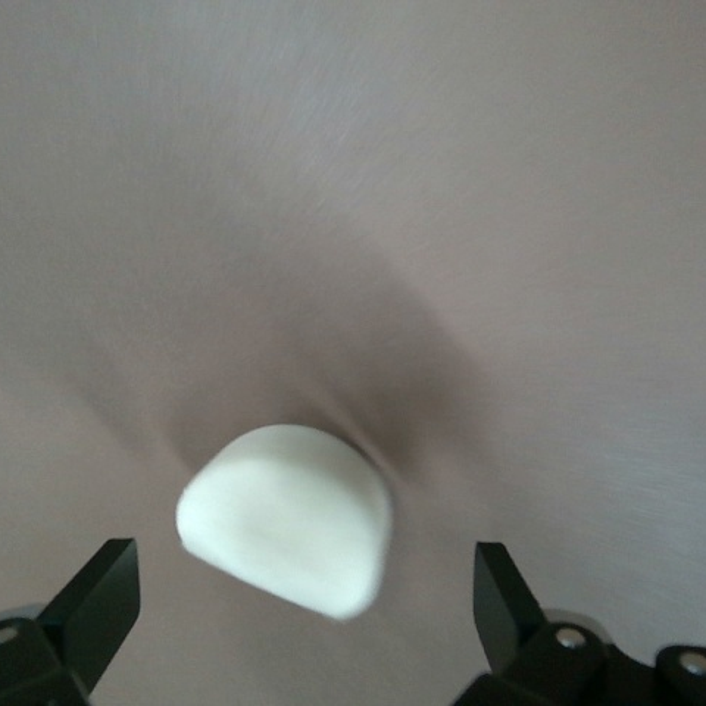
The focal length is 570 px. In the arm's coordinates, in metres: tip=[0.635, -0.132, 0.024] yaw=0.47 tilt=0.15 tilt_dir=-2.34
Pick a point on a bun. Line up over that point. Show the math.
Bun: at (289, 518)
Spot straight below the gripper: (305, 574)
Gap right in the picture ≈ -0.003 m
Gap up in the picture ≈ 0.019 m
Picture right, in the arm's axes = (cos(yaw), sin(yaw)) = (cos(0.47), sin(0.47)) = (0.892, 0.453)
Picture up, in the arm's axes = (-sin(yaw), cos(yaw)) = (-0.453, 0.892)
Move = gap right * picture right + gap up * picture up = -0.003 * (0.892, 0.453) + 0.019 * (-0.453, 0.892) = (-0.011, 0.016) m
Goal = tip + move = (0.635, -0.132) + (-0.011, 0.016) = (0.624, -0.116) m
Length of the move = sqrt((-0.011)^2 + 0.016^2) = 0.019 m
Lined up before moving (within 0.02 m)? 0.019 < 0.02, so yes
